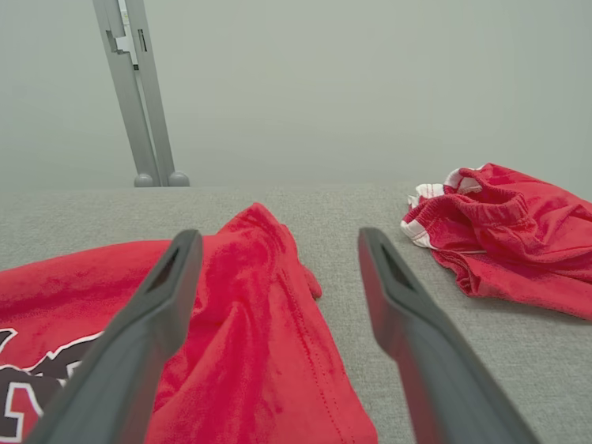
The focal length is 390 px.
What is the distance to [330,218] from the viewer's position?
1.226 ft

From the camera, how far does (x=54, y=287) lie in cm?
25.1

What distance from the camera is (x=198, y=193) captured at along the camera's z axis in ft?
1.39

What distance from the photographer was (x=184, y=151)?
733mm

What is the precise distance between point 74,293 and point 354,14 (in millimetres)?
578

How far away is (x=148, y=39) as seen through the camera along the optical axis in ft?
2.04

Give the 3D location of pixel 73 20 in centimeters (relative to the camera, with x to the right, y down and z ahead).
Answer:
(-36.7, -33.2, 59.8)

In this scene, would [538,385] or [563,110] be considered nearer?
[538,385]

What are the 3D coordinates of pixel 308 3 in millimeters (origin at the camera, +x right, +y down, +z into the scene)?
(20, -345, 604)

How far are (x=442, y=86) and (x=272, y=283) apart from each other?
0.59 m

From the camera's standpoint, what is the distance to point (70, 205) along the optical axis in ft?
1.32

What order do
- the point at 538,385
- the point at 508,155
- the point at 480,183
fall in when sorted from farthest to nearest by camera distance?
the point at 508,155
the point at 480,183
the point at 538,385

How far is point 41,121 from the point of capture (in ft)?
2.25

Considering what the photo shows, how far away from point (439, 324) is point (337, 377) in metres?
0.14

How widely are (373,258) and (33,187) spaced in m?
0.87

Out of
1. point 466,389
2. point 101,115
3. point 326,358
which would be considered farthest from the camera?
point 101,115

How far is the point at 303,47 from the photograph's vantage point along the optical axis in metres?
0.64

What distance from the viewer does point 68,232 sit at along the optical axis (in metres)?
0.35

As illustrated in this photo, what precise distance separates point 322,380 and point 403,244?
0.17m

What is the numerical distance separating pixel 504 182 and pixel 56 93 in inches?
28.11

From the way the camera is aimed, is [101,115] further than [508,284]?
Yes

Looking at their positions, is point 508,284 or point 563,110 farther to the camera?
point 563,110

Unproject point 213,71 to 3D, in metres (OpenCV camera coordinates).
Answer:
(-0.142, -0.260, 0.655)
